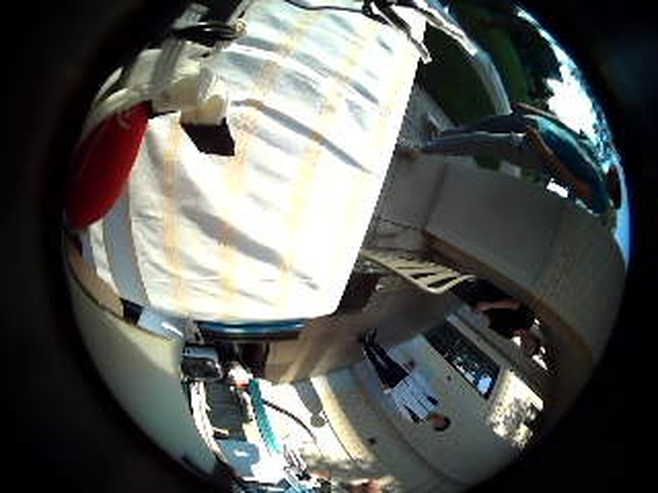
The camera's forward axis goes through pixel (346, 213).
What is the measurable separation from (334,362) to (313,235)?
8.792 ft

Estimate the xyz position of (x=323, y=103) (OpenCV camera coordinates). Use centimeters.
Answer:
(-1.9, -11.5, 12.0)

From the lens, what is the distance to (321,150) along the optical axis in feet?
0.451

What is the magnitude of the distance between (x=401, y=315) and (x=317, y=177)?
8.563 feet

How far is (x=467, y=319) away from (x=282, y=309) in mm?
5847

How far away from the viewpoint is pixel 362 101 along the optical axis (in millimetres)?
134

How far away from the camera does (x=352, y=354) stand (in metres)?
1.985

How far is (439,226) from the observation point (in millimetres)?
1368

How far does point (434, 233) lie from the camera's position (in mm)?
1395

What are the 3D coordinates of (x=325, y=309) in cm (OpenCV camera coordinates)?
(-2.8, 12.6, 21.9)

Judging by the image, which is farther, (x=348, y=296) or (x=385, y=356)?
(x=385, y=356)

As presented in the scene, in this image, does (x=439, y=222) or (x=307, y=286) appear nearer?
(x=307, y=286)

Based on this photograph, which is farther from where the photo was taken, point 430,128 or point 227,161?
point 430,128

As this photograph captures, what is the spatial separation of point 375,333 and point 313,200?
2.439 metres

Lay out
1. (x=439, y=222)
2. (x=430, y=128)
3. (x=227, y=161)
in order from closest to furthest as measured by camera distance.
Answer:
1. (x=227, y=161)
2. (x=430, y=128)
3. (x=439, y=222)

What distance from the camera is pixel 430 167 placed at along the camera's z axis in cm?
122.9

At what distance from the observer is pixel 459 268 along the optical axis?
4.609ft

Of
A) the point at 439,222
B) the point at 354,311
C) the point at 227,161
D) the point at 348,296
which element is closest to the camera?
the point at 227,161

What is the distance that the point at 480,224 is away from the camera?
1032 millimetres

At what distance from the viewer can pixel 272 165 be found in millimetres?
123

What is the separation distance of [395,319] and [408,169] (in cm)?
212.1

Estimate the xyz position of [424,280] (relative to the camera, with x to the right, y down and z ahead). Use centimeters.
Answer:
(15.0, 10.1, 26.1)

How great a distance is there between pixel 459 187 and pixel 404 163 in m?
0.662
